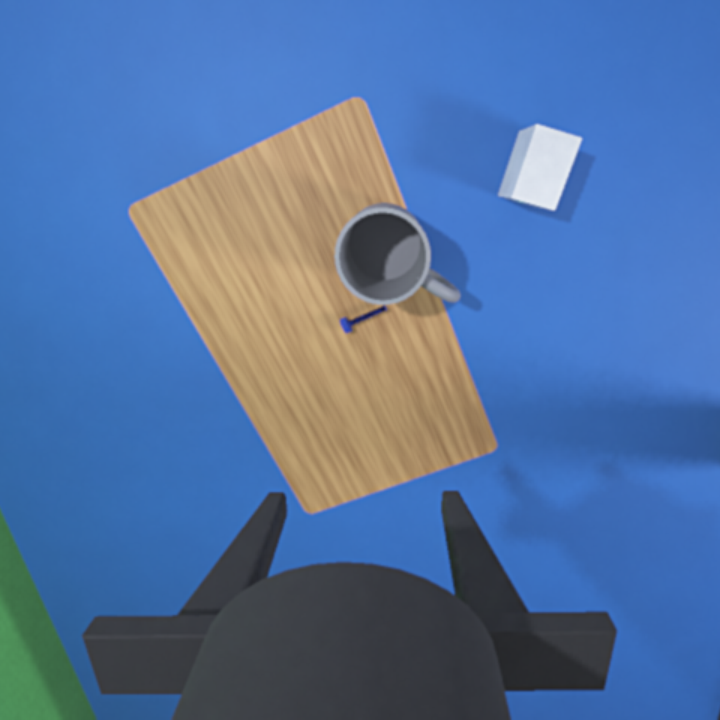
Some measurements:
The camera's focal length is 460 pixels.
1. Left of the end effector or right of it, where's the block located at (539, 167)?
The answer is right.
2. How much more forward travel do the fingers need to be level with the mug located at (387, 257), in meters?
Roughly 0.265 m.
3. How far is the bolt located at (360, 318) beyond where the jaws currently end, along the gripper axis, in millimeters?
261 mm from the fingertips.
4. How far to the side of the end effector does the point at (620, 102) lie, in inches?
Roughly 7.4 in right.
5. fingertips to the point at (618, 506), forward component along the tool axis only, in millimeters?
That'd be 272 mm.
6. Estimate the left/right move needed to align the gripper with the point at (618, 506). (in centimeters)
Should be 25.5 cm right.
